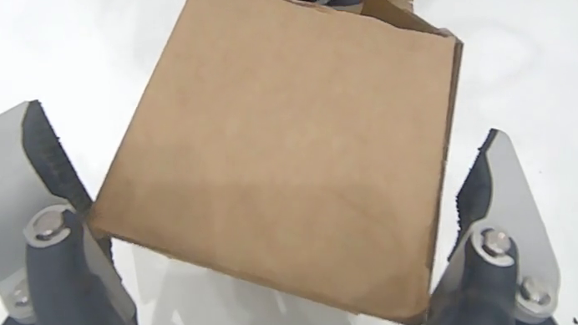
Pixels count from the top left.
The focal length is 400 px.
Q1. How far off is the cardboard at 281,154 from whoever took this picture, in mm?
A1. 96 mm

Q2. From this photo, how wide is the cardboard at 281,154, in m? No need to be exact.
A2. 0.08 m

